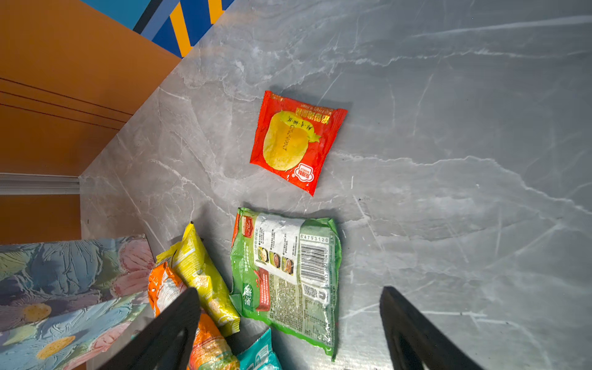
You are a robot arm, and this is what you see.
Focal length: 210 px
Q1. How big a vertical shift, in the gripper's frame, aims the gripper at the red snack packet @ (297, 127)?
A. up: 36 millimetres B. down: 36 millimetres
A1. A. up: 36 millimetres

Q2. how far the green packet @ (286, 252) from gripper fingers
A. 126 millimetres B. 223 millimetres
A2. A. 126 millimetres

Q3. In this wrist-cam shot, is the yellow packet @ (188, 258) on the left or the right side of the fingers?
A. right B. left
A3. B. left

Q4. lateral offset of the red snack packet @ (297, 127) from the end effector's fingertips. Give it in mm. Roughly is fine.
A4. Right: 6 millimetres

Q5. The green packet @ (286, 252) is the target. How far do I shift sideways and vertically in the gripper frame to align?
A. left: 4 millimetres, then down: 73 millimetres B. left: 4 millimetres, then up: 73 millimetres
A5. A. left: 4 millimetres, then down: 73 millimetres

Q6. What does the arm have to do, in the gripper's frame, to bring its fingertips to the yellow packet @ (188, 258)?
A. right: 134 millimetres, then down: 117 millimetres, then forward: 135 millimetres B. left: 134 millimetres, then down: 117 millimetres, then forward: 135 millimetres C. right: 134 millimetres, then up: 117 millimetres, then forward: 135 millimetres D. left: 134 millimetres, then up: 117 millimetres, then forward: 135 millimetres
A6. B. left: 134 millimetres, then down: 117 millimetres, then forward: 135 millimetres

